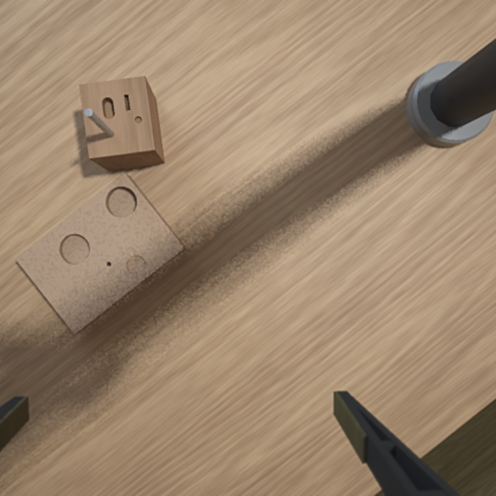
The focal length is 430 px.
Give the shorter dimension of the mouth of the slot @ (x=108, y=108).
About 1.1 cm.
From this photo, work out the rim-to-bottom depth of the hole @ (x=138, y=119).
About 0.3 cm.
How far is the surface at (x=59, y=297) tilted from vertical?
About 90°.
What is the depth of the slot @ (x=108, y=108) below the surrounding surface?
About 1.0 cm.
